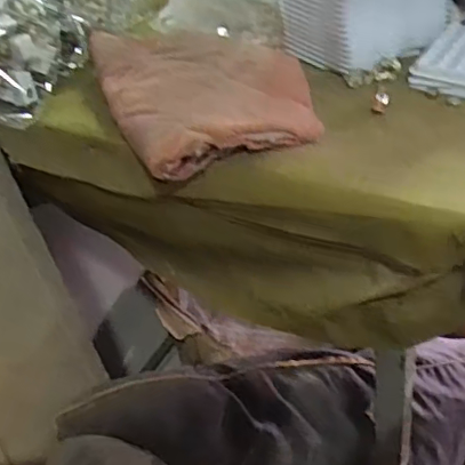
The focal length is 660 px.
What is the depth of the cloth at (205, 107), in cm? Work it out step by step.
Opposite edges: (106, 103), (312, 103)
Real size ≈ 17.0 cm
Size in pixels = 312 − 106 = 206 px
Distance from the camera = focal length × real size / size in pixels = 660 × 17.0 / 206 = 54.5 cm
